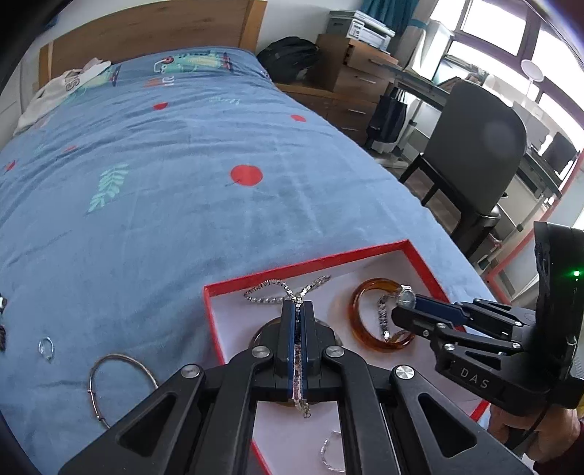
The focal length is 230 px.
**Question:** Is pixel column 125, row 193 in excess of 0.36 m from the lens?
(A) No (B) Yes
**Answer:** (A) No

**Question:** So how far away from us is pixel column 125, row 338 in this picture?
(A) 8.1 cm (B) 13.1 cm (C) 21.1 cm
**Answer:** (B) 13.1 cm

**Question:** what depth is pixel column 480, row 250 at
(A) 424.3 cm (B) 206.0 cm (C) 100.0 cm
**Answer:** (C) 100.0 cm

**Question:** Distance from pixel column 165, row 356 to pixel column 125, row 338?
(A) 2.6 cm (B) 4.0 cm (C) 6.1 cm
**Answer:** (B) 4.0 cm

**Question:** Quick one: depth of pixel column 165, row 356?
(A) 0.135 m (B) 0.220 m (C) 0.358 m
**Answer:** (A) 0.135 m

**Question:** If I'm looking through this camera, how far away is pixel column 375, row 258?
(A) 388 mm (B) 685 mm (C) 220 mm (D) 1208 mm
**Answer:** (C) 220 mm

